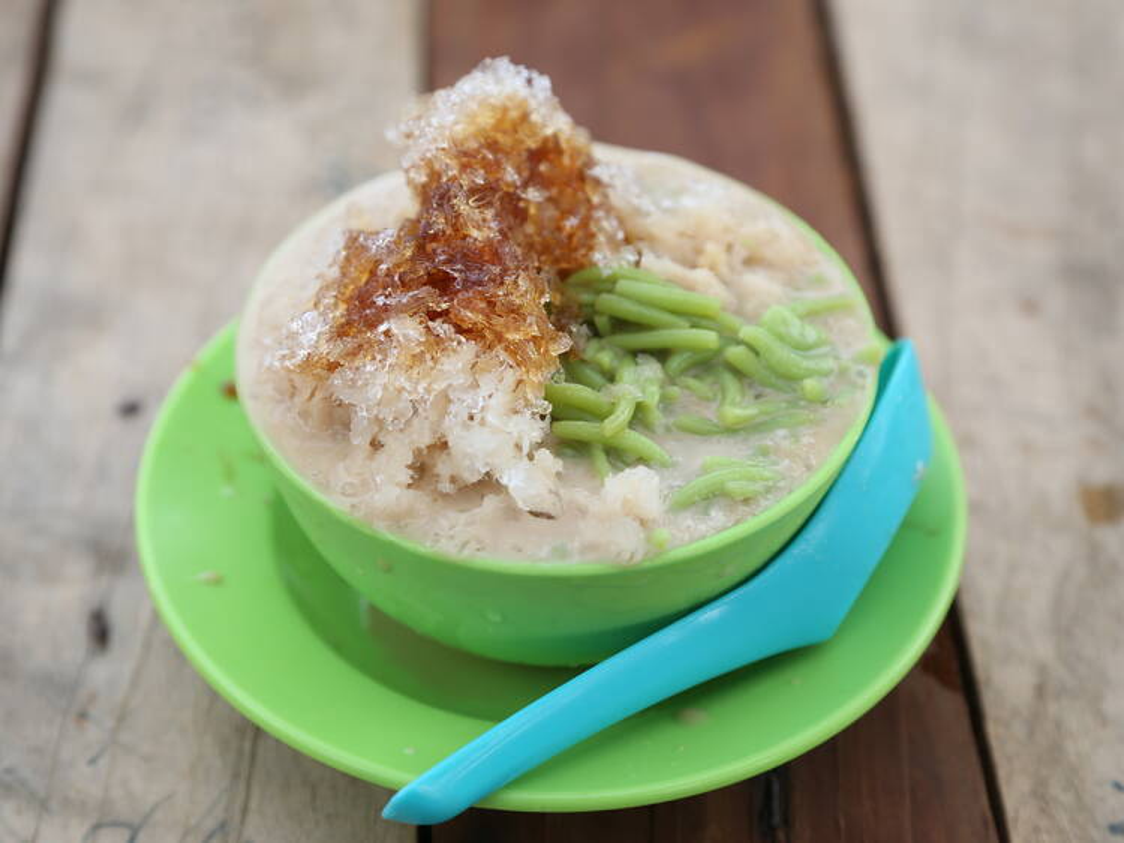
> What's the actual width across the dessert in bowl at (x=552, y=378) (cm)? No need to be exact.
The dessert in bowl at (x=552, y=378): about 11 cm.
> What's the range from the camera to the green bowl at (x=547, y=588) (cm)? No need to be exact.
It's about 33 cm away.
